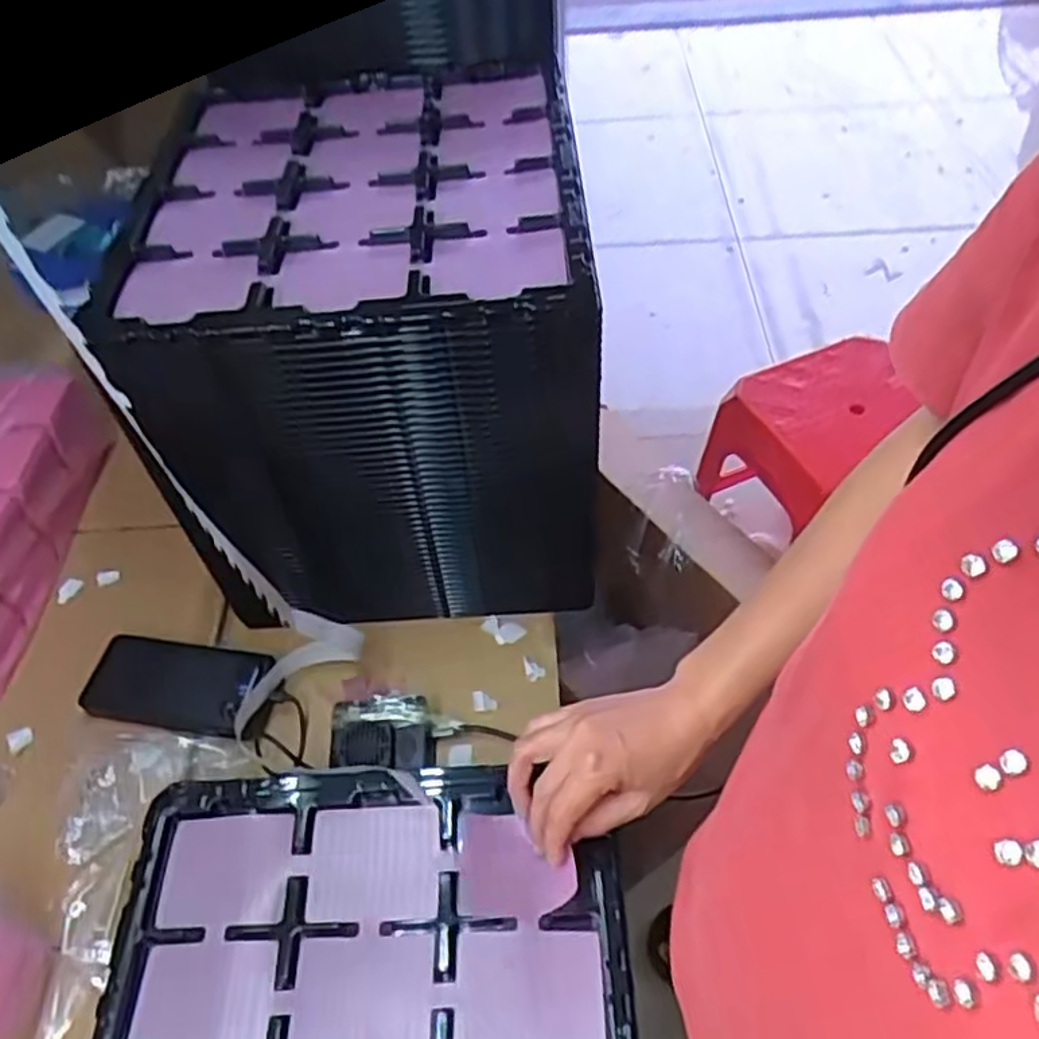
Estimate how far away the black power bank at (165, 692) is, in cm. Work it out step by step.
Opposite edges: (79, 705), (274, 659)
True size ≈ 17.2 cm
Size in pixels = √((274 - 79)² + (705 - 659)²) = 200 px
Focal length ≈ 810 px
Distance from the camera = focal length × true size / size in pixels = 810 × 17.2 / 200 = 69.7 cm
